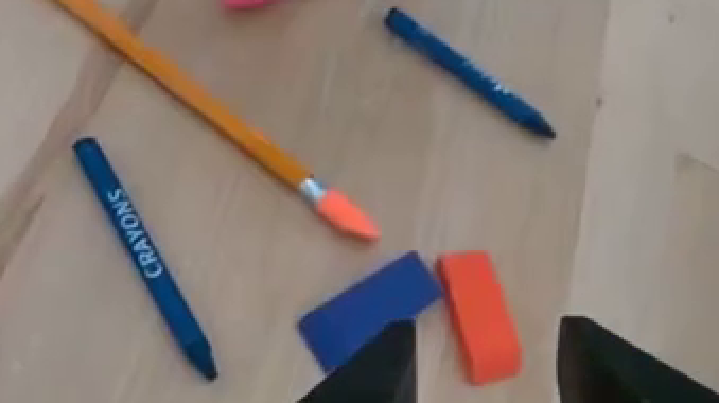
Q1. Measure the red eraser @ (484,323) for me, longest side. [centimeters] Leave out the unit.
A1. 4.7

